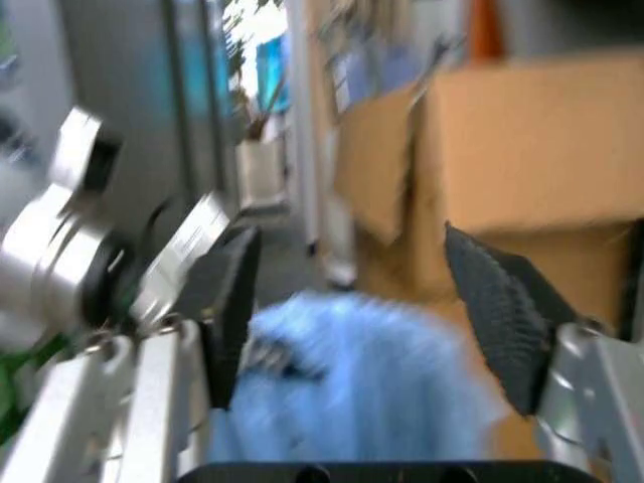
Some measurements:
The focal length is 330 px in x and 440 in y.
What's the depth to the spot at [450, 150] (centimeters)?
approximately 43.8 centimeters
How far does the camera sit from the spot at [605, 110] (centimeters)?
approximately 46.2 centimeters
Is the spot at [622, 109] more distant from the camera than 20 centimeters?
yes
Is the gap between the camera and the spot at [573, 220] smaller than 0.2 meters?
no
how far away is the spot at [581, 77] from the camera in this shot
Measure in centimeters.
approximately 47.1 centimeters
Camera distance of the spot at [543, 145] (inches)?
approximately 17.7 inches
